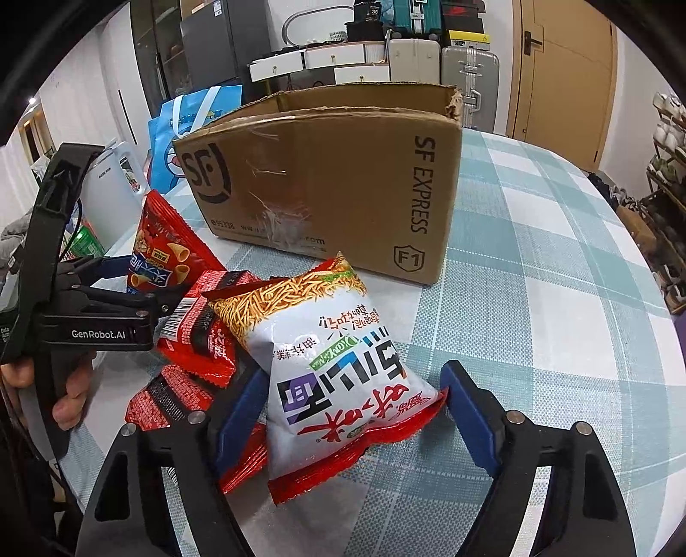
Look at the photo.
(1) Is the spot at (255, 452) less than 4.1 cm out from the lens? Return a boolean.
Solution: False
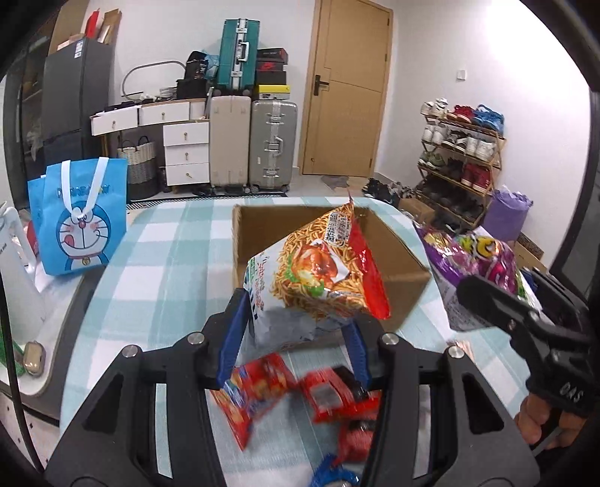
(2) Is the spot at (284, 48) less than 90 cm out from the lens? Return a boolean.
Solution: False
